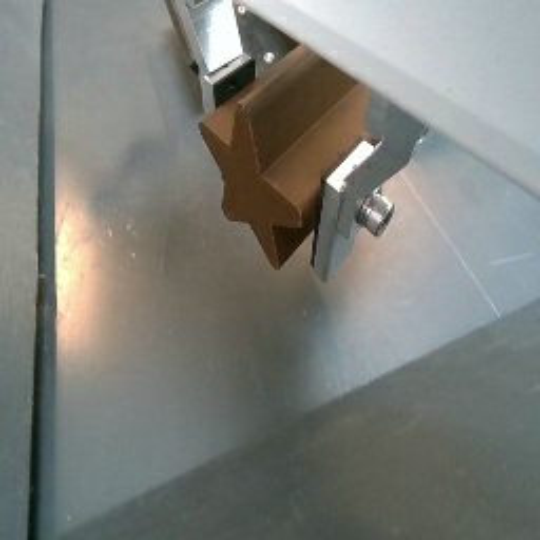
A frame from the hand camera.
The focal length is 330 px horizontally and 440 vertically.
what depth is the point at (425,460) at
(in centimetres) 11.0 centimetres
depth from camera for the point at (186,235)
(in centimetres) 21.8 centimetres
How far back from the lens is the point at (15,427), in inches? 5.9 inches
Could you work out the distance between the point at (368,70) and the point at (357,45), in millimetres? 5 millimetres
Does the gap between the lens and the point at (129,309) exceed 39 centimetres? no
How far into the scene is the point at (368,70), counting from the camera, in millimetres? 72 millimetres
